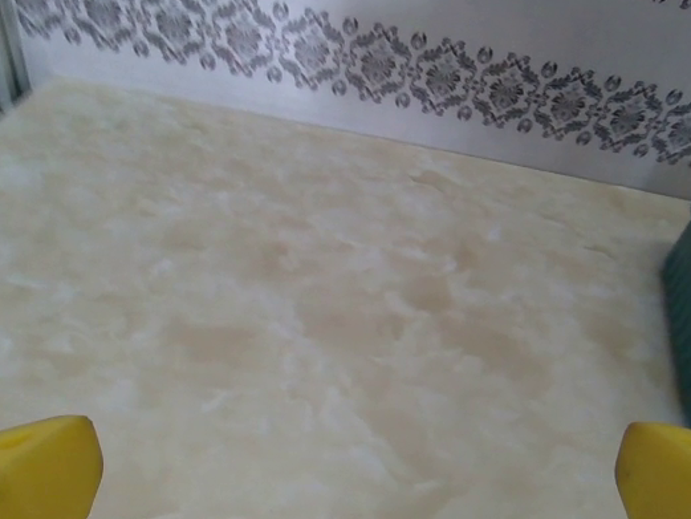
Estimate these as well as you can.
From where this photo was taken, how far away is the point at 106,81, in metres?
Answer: 0.485 metres
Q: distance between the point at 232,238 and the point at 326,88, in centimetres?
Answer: 18.9 centimetres
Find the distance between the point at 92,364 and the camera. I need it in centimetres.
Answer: 28.0 centimetres
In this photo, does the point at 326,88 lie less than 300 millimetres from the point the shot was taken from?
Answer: no
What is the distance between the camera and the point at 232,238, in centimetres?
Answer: 37.0 centimetres
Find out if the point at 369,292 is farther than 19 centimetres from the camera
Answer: yes
